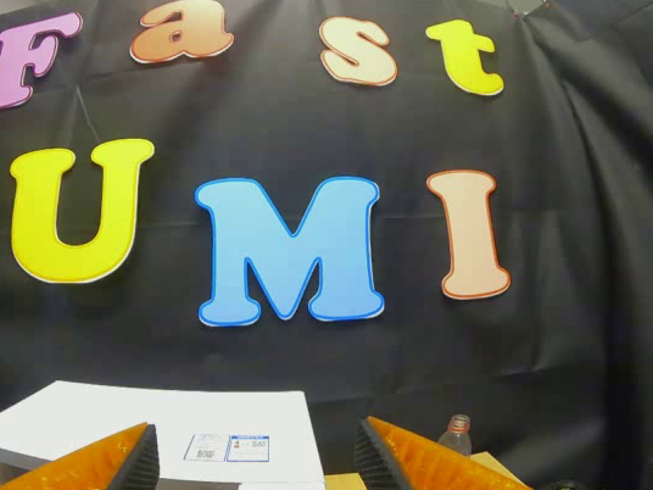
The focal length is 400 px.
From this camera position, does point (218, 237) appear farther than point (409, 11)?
No

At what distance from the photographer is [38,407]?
36.1 centimetres

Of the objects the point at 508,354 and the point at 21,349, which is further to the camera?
the point at 508,354

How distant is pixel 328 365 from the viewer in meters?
0.687

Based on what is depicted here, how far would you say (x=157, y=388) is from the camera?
62.7 centimetres

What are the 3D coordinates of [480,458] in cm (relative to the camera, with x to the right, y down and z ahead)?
(34.9, 48.5, 65.1)

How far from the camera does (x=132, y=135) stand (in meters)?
0.651

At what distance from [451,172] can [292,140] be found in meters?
0.331

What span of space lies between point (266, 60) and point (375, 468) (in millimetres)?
813

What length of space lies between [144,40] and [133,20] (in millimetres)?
95

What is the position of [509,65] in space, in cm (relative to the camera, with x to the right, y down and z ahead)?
(49.9, -52.1, 82.4)

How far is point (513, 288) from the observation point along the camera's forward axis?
29.82 inches

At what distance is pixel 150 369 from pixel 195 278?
214 millimetres

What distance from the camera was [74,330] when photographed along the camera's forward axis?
0.592m

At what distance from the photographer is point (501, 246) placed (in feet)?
2.530

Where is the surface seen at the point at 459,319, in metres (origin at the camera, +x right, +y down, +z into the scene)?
(0.271, 0.162, 0.733)

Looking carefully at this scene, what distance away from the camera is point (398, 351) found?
0.707 meters

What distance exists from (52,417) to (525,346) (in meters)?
0.854

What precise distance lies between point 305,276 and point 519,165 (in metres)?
0.564

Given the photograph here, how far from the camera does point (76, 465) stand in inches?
3.35
